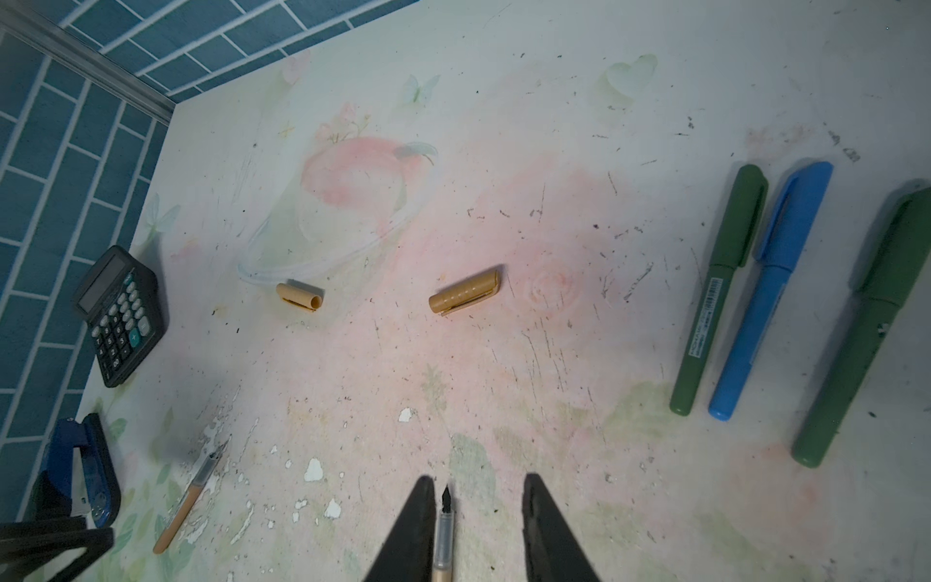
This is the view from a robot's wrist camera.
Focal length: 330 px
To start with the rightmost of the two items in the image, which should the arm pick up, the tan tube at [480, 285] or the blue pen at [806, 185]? the blue pen
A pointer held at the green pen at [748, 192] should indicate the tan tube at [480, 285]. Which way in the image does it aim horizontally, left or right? left
